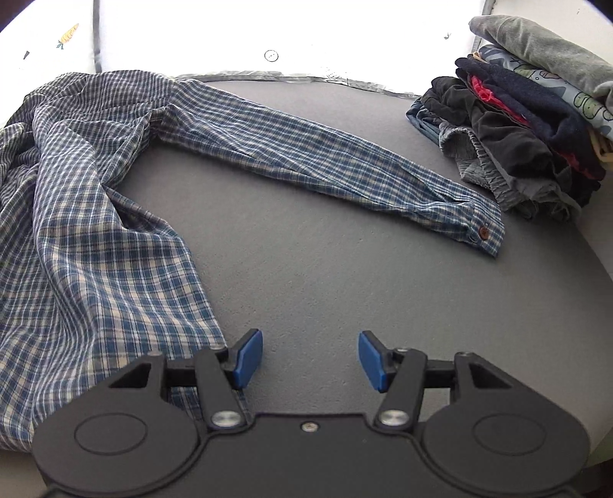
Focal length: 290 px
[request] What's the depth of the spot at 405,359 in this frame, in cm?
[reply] Maybe 8.6 cm.
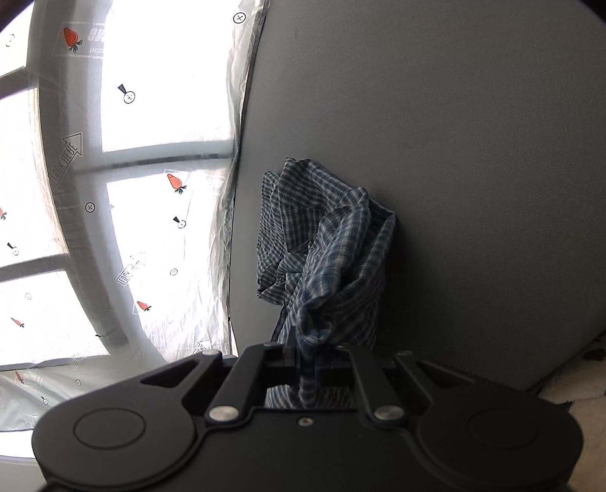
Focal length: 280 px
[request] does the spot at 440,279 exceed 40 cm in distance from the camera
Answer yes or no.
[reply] No
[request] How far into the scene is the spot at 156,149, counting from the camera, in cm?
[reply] Roughly 56.2 cm.
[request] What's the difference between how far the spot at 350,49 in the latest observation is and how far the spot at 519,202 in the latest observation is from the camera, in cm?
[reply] About 11.3 cm further away.
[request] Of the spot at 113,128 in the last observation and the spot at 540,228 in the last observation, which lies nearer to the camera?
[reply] The spot at 540,228 in the last observation sits closer.
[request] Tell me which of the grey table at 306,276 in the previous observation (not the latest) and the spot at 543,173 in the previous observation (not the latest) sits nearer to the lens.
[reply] The grey table at 306,276 in the previous observation (not the latest) is the nearer one.
